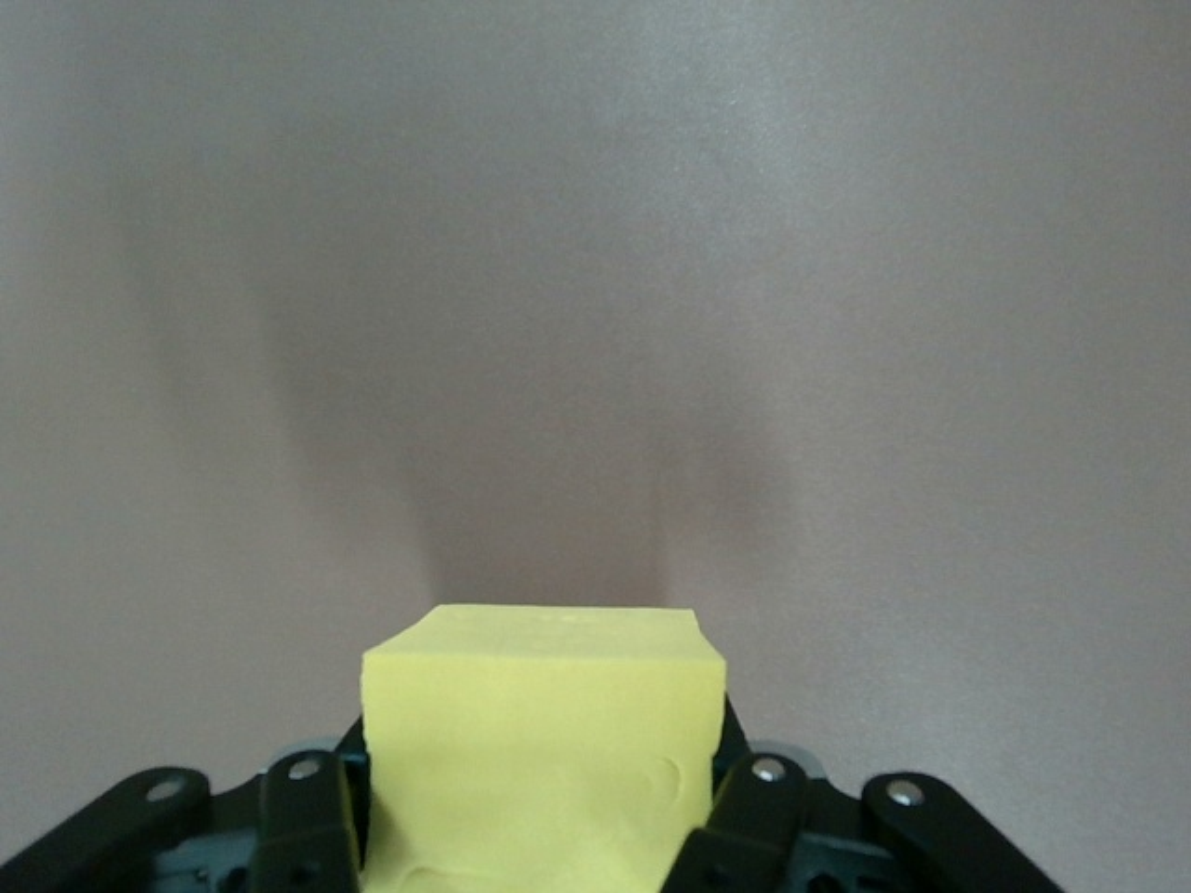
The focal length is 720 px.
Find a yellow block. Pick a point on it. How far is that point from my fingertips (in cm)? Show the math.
Where the fingertips would meet: pixel (556, 727), depth: about 16.4 cm
Yellow block: pixel (544, 739), depth: about 12.1 cm
Ahead = object depth - fingertip depth = 12.1 - 16.4 = -4.3 cm
Right of the fingertips: about 0.1 cm
Down from the fingertips: about -1.4 cm
Total distance = sqrt(ahead^2 + right^2 + down^2) = sqrt((-4.3)^2 + 0.1^2 + (-1.4)^2) = 4.5 cm
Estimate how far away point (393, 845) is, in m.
0.121
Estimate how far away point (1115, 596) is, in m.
0.189
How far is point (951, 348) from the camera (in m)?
0.197
